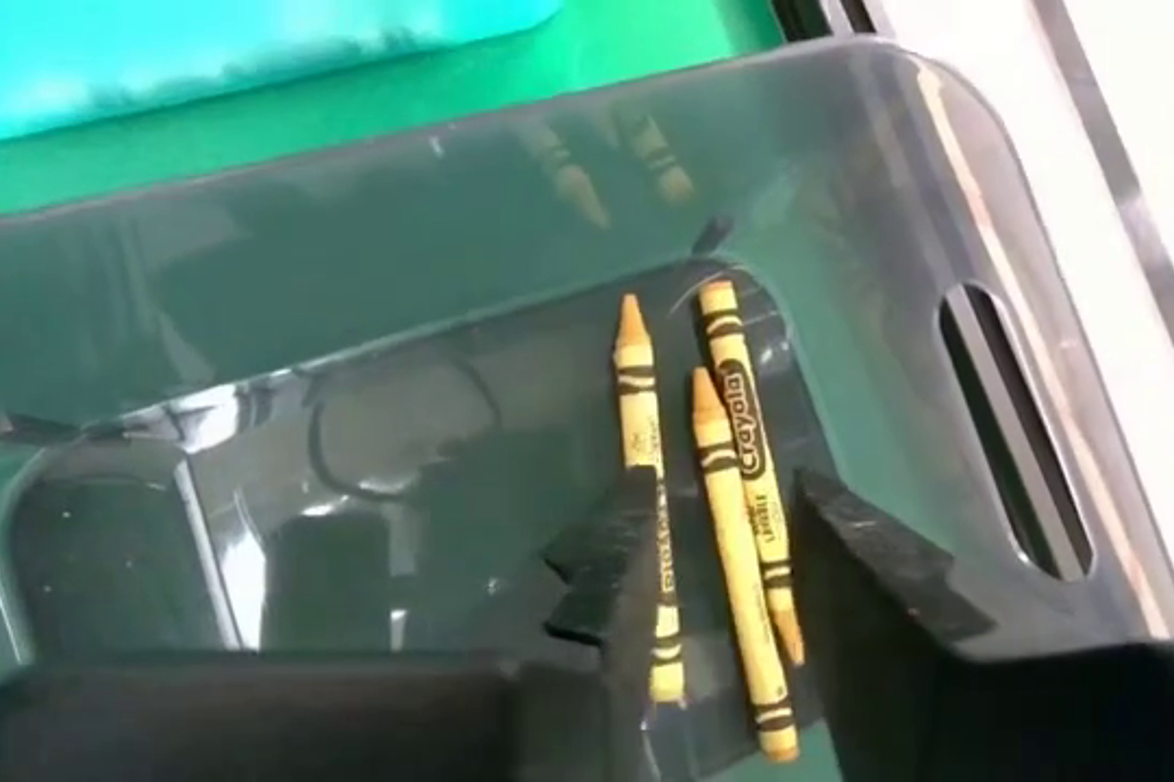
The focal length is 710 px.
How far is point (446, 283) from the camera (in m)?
0.137
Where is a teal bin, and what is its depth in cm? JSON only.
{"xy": [298, 437], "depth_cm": 15.3}
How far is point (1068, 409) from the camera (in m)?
0.117
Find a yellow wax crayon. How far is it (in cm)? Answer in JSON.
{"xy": [714, 294], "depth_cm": 17.2}
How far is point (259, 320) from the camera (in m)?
0.121
